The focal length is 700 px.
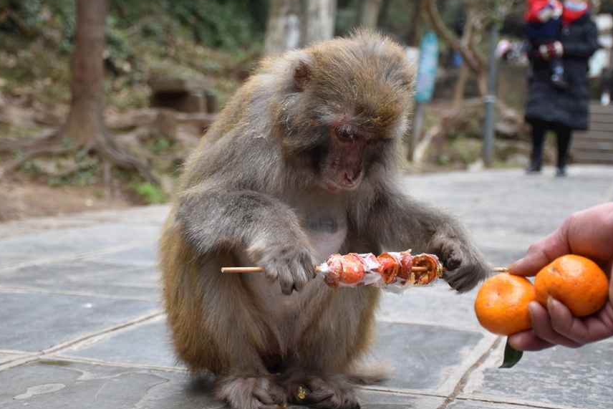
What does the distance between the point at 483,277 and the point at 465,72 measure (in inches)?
615

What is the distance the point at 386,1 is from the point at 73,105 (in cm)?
2377

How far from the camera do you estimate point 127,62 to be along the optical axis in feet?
59.3

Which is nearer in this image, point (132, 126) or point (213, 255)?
point (213, 255)

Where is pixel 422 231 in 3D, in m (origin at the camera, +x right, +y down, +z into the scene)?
(0.48, 0.11, 2.89)

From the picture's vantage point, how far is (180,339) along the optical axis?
258 centimetres

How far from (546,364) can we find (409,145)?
12172mm

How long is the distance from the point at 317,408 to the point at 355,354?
1.12 feet

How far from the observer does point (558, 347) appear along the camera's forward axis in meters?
3.18

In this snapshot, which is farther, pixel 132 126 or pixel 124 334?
pixel 132 126

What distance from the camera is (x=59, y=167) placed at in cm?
865

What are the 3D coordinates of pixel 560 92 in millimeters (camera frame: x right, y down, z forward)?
(3613, -1590, 10021)

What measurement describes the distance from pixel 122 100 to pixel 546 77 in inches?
382

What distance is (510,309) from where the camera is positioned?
2.06 metres

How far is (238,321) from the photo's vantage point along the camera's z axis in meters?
2.50

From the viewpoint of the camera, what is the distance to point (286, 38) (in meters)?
8.45

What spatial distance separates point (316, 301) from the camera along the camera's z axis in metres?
2.61

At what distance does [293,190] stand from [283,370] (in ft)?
2.36

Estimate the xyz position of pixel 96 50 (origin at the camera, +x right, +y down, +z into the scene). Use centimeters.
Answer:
(-267, -196, 878)

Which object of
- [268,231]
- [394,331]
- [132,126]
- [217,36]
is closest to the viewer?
[268,231]

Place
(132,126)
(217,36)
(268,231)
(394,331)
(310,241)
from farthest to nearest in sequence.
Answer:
1. (217,36)
2. (132,126)
3. (394,331)
4. (310,241)
5. (268,231)

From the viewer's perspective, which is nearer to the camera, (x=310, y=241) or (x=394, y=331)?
(x=310, y=241)

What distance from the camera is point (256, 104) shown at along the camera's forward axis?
109 inches
